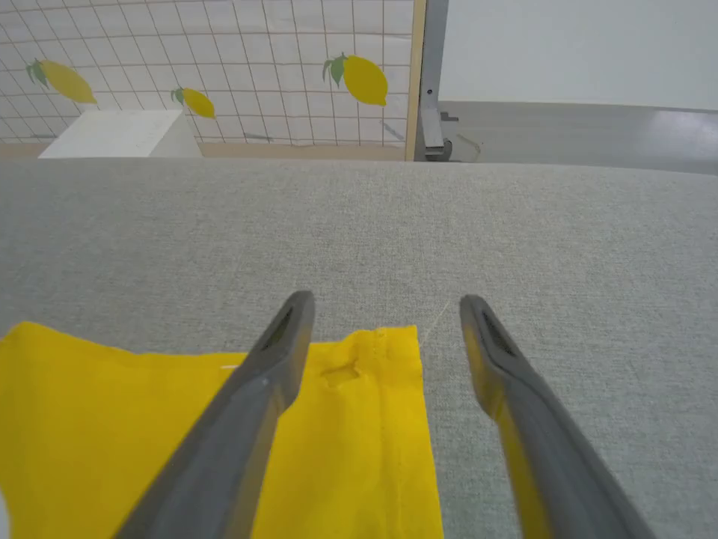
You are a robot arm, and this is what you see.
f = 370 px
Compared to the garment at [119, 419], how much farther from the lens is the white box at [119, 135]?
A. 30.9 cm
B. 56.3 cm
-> B
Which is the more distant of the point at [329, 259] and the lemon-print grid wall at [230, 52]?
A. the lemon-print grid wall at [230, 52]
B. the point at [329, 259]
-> A
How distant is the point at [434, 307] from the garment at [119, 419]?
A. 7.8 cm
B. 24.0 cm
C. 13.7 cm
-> C
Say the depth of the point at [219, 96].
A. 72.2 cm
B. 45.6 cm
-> A
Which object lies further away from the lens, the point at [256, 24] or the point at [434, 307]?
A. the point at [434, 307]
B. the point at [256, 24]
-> B
